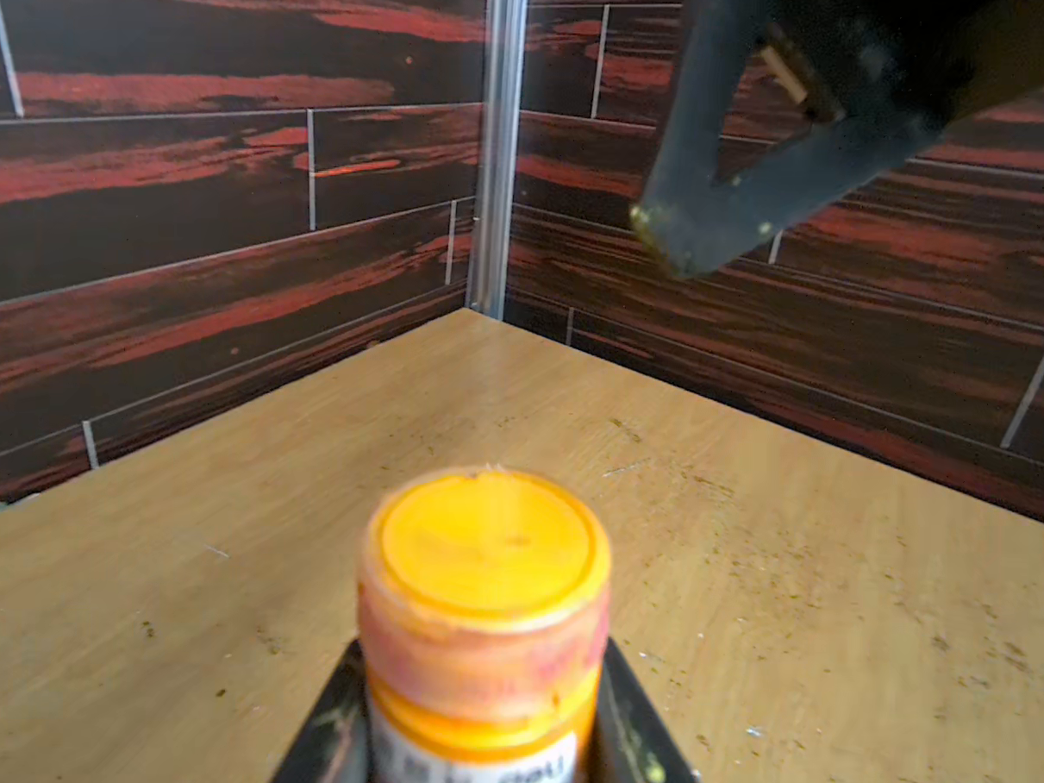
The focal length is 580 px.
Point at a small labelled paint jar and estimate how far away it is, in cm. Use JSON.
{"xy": [486, 550], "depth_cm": 7.1}
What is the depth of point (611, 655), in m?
0.09
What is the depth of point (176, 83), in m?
0.44
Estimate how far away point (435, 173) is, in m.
0.70
